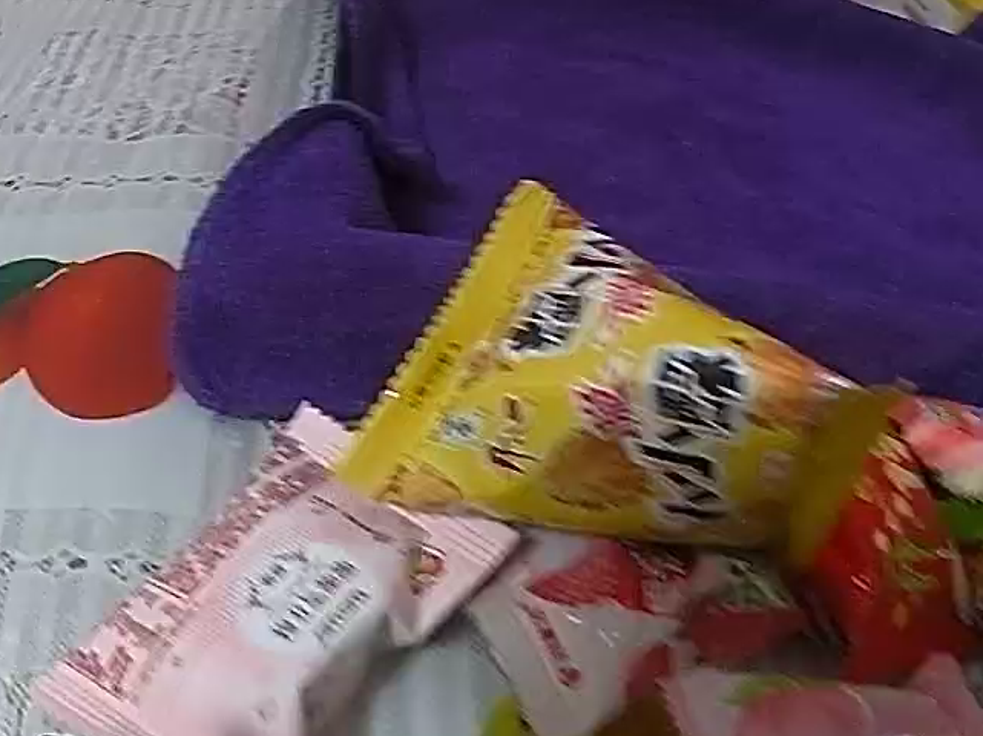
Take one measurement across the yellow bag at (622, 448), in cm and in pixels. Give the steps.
True span: about 7.4 cm
Edges: (428, 325), (772, 543)
Span in pixels = sqrt((772 - 428)^2 + (543 - 325)^2) = 407 px
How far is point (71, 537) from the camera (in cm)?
17.3
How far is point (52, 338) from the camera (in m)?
0.201
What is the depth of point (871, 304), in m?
0.204
